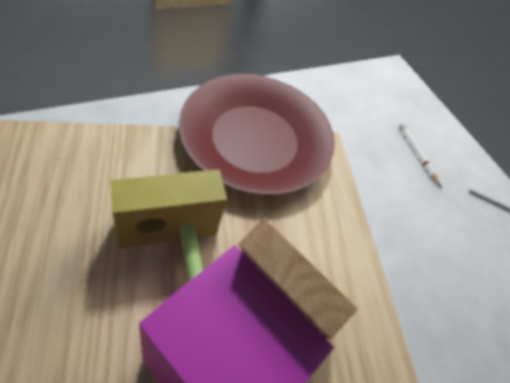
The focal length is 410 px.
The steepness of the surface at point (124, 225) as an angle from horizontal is 90°.
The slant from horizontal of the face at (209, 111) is 27°.
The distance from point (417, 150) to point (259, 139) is 17.4 centimeters.
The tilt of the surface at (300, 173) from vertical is 63°.
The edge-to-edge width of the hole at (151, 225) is 2.3 centimeters.
